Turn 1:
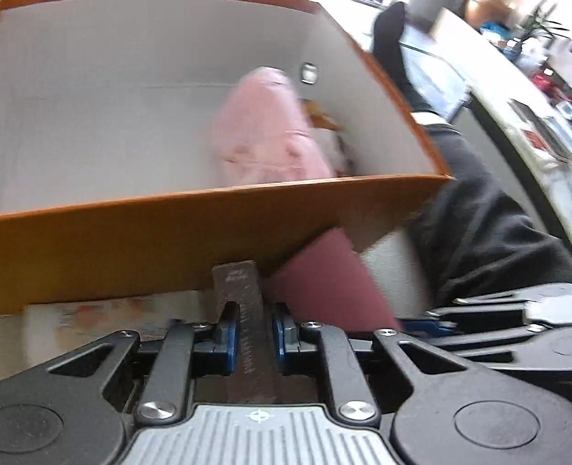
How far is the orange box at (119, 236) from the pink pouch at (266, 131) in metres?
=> 0.121
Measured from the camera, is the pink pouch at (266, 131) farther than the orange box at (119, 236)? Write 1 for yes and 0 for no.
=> 1
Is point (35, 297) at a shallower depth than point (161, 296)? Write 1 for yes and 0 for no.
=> 1
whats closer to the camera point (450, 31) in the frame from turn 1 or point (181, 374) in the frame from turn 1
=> point (181, 374) in the frame from turn 1
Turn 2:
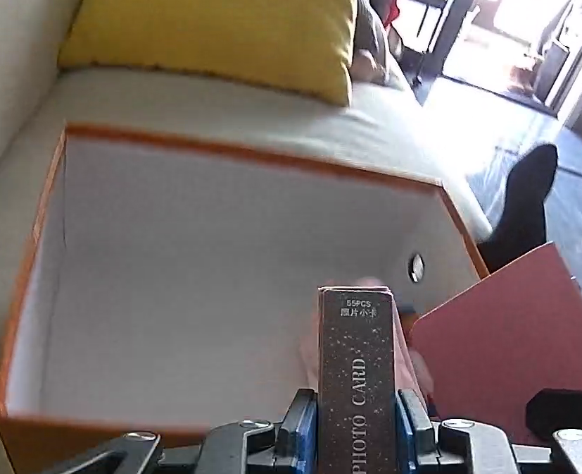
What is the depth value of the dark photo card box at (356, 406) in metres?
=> 0.130
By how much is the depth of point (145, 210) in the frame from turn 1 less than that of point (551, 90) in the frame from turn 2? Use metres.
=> 2.674
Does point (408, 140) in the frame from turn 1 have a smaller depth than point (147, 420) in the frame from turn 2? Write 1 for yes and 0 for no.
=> 1
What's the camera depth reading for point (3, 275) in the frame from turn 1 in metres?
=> 0.110
